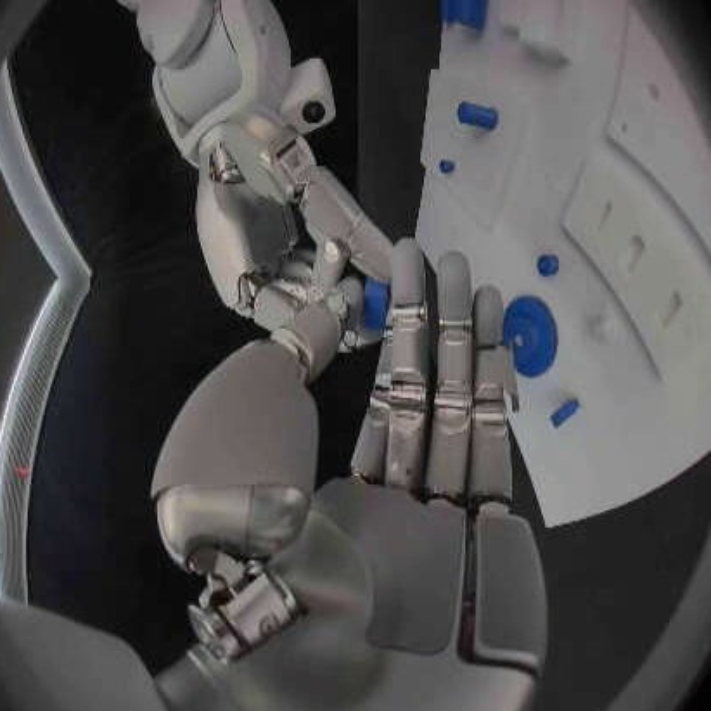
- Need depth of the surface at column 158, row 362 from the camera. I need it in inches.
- approximately 27.1 in
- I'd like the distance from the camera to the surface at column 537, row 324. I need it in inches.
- approximately 6.4 in
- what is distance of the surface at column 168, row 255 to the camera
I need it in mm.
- approximately 938 mm
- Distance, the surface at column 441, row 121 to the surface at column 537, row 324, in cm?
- approximately 20.5 cm
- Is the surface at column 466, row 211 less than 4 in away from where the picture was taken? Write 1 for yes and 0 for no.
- 0
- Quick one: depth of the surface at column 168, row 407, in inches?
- approximately 24.4 in
